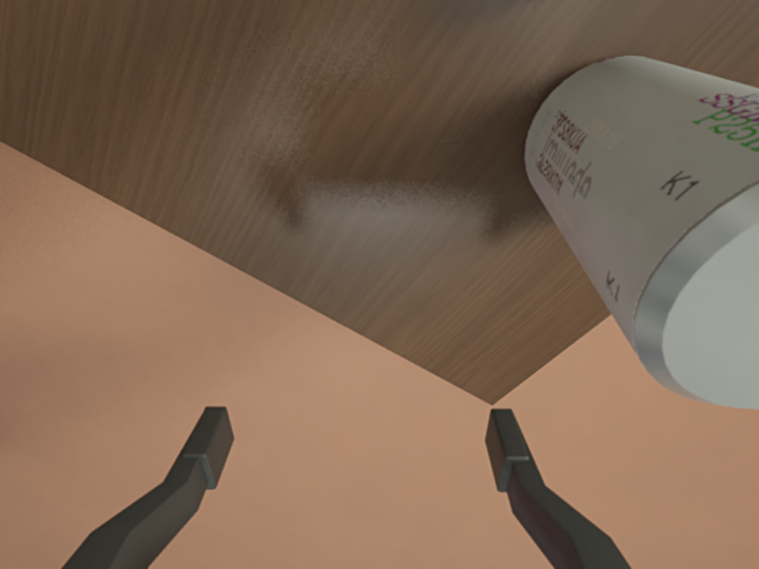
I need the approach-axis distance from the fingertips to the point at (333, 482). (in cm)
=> 12.2 cm
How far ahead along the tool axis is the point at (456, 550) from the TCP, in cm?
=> 12.3 cm
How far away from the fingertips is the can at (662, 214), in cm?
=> 10.6 cm
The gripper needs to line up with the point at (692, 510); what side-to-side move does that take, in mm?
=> 259 mm right
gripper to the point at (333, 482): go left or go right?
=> Left
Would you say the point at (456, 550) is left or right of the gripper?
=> Right
